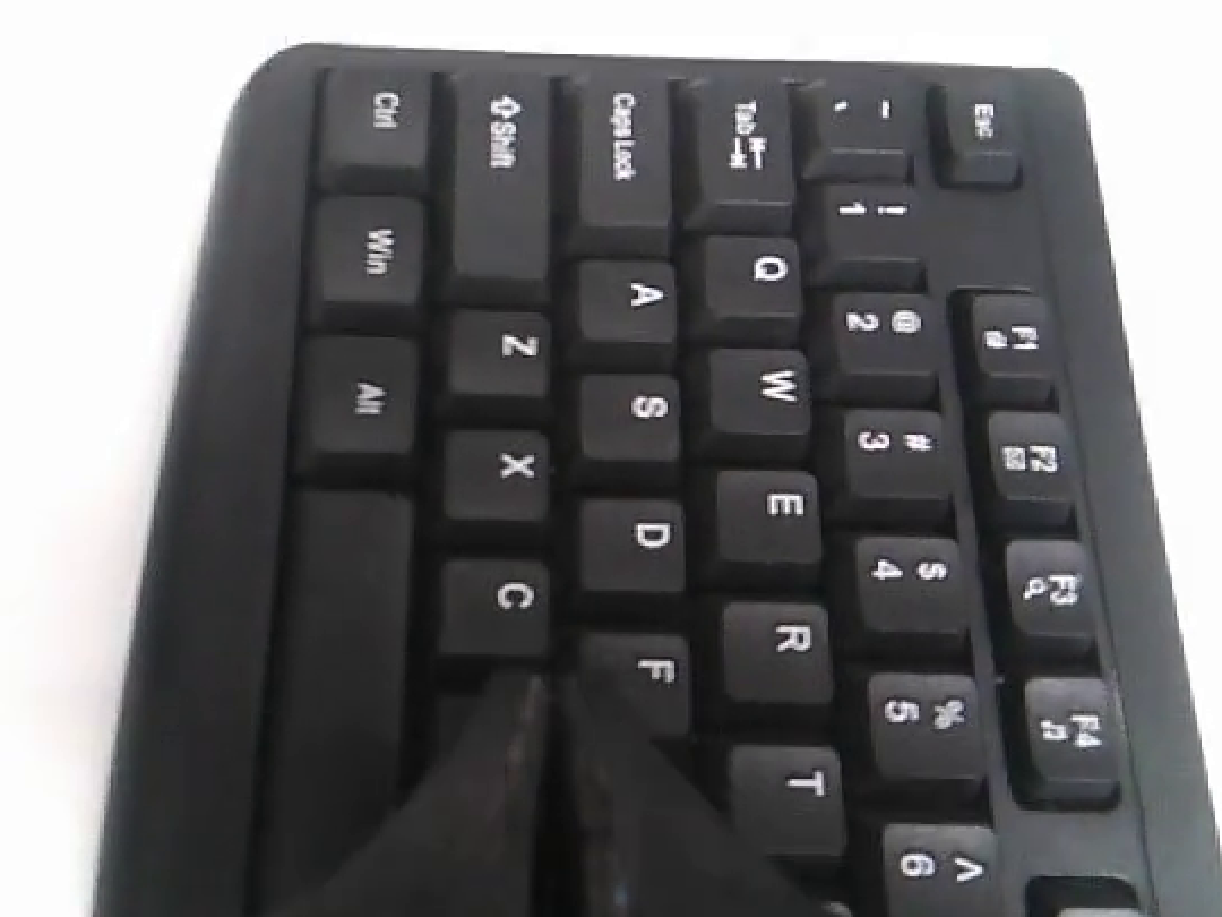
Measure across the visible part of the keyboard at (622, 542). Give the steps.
Physical span ≈ 14.4 cm
Edges: (157, 506), (1168, 586)
Span in pixels = √((1168 - 157)² + (586 - 506)²) = 1014 px
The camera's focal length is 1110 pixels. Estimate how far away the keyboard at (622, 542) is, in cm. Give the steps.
Depth = focal length × physical span / span in pixels = 1110 × 14.4 / 1014 = 15.8 cm
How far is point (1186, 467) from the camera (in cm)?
18.0
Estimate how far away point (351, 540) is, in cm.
15.4
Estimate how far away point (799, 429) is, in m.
0.161
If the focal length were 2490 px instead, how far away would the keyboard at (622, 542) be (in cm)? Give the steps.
Depth = focal length × physical span / span in pixels = 2490 × 14.4 / 1014 = 35.4 cm
